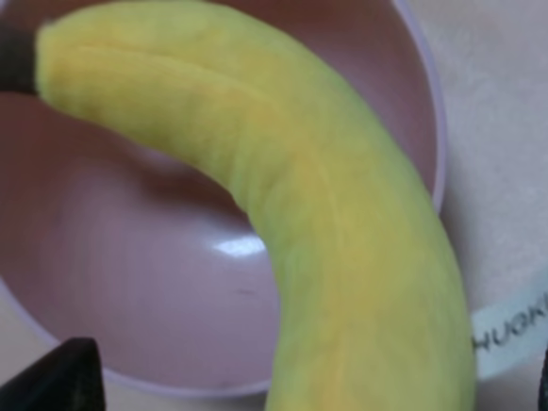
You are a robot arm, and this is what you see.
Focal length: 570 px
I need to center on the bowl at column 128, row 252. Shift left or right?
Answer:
Left, judging by the image.
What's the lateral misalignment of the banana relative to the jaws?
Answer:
It's 1.2 inches left.
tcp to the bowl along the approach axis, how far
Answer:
Still 4.3 inches.
